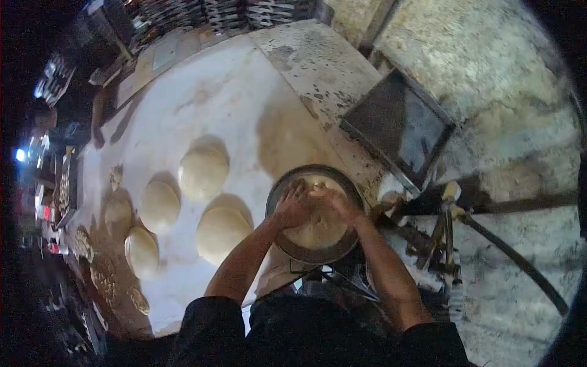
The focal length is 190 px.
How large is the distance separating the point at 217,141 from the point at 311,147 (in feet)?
1.137

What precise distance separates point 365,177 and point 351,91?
39.1 centimetres

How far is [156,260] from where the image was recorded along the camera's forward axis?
20.08 inches

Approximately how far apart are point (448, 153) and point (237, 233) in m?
1.002

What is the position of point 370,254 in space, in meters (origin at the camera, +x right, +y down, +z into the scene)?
(0.159, 0.148, 0.426)

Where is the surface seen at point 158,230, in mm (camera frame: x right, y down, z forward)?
(-524, 130, 511)

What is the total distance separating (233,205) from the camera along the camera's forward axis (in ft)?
1.765

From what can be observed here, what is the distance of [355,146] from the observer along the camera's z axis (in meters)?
0.684

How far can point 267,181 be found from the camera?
1.992ft

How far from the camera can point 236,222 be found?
1.732 ft

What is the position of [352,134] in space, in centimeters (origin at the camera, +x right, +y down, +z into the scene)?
(18.4, -23.2, 69.0)

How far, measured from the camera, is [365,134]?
0.687 meters

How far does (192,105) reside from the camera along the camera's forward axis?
63.4 cm

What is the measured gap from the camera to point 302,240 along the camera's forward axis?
0.582 meters

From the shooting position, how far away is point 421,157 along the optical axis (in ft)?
2.242
